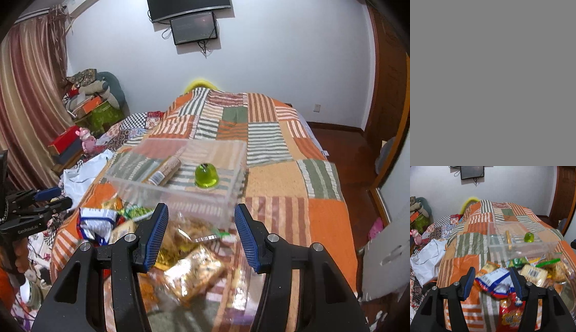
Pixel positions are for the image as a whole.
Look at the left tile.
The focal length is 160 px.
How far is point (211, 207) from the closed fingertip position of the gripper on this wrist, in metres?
0.08

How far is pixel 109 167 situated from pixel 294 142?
23.19 inches

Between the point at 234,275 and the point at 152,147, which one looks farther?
the point at 152,147

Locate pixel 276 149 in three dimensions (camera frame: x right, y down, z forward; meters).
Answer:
(0.220, -0.059, 0.419)

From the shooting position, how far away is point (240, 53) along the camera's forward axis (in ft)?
3.67

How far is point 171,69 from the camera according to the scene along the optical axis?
1.32 metres

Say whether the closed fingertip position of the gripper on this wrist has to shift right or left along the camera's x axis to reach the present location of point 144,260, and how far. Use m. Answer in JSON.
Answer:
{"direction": "left", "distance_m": 0.028}

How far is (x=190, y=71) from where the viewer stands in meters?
1.32

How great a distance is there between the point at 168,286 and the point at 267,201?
203 mm

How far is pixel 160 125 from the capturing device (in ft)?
2.16

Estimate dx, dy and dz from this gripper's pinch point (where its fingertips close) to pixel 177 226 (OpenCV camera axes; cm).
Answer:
(-2.9, 3.3, 5.4)

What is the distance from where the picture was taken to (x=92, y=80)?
4.247 ft

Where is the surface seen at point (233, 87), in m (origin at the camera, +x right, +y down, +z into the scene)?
(0.322, -0.805, 1.373)

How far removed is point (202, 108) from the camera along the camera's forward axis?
0.63 metres

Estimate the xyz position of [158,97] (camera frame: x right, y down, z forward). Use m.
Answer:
(-0.454, -0.785, 1.552)

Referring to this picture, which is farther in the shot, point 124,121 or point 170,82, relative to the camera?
point 170,82

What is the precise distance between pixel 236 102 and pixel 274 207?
562 millimetres

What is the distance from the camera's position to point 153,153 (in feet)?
1.32

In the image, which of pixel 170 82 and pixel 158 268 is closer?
pixel 158 268

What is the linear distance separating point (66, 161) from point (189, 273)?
120.7cm

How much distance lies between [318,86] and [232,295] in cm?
183.4

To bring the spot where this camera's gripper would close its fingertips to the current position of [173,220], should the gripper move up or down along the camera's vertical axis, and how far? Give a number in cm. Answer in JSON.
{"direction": "down", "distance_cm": 2.7}

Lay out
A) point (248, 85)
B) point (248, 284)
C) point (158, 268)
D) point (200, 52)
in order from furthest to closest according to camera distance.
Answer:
point (248, 85) > point (200, 52) > point (158, 268) > point (248, 284)

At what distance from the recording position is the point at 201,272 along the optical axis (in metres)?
0.16

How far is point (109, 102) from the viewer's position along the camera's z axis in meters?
1.41

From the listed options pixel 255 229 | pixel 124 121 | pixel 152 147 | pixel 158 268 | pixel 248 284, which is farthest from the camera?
pixel 124 121

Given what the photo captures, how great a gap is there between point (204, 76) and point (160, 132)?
1.08 meters
